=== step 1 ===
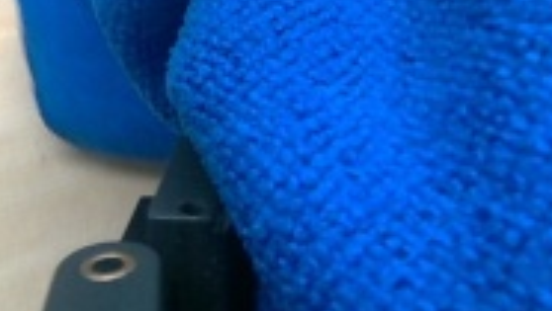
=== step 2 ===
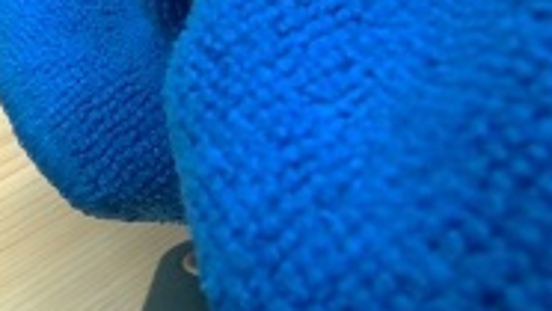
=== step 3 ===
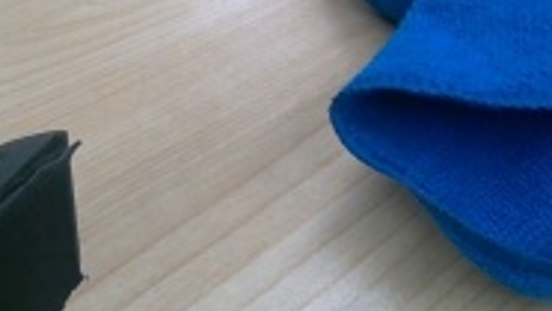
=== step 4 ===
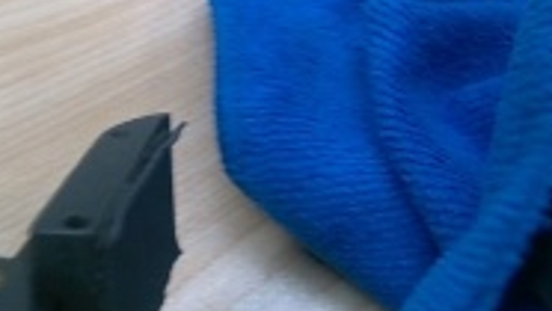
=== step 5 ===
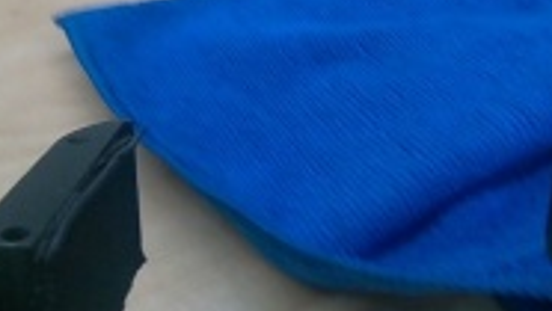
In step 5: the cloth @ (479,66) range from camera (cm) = 20.3
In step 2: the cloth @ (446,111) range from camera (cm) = 6.2
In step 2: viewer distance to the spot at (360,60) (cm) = 6.9
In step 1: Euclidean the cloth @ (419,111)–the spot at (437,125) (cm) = 0.3
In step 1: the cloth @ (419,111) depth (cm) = 7.0
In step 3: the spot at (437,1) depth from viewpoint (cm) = 15.9
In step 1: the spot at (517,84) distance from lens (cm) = 6.2
